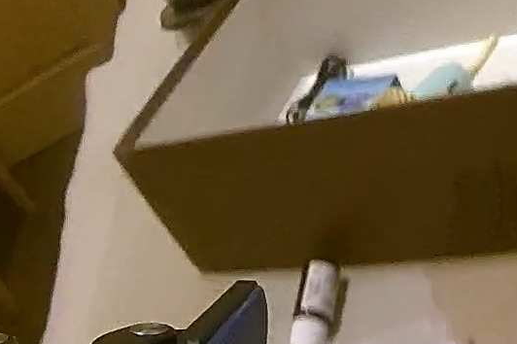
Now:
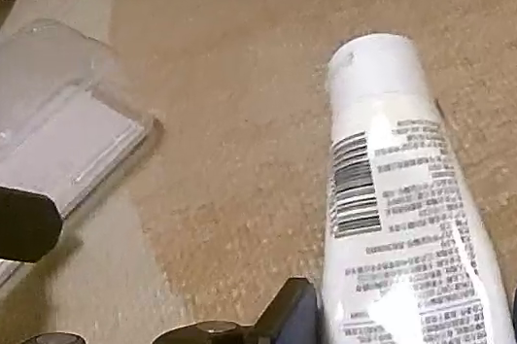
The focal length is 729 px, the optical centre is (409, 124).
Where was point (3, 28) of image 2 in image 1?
[346, 304]
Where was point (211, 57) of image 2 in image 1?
[513, 320]
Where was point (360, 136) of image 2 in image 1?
out of view
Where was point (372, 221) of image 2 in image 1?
out of view
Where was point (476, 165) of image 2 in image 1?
out of view
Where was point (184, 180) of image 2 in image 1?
out of view
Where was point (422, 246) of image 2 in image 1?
out of view
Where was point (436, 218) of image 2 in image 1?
out of view
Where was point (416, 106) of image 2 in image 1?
out of view
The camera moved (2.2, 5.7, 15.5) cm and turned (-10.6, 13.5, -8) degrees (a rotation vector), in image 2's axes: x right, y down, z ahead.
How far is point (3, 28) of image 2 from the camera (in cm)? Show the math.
Same point in image 1: (346, 304)
Lens distortion: too large to triangulate
Depth by eye ≈ 27.1 cm
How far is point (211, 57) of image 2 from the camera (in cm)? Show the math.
Same point in image 1: (513, 320)
Lens distortion: too large to triangulate
Depth by eye ≈ 24.2 cm
